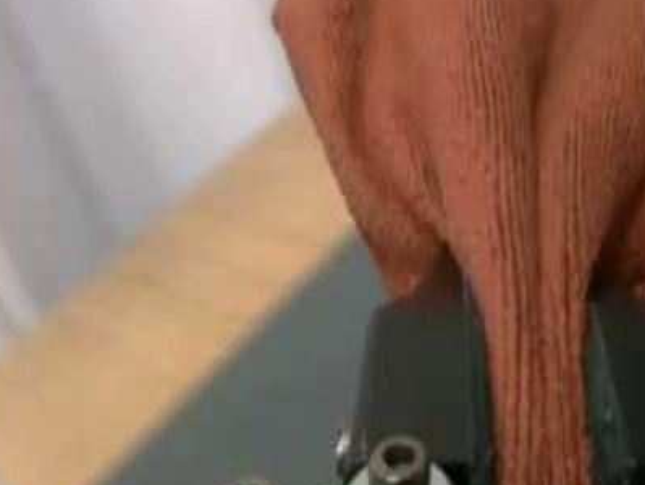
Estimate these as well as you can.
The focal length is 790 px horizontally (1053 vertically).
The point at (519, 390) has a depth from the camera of 105mm.
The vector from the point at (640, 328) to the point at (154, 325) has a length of 596mm.
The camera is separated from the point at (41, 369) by 715mm.
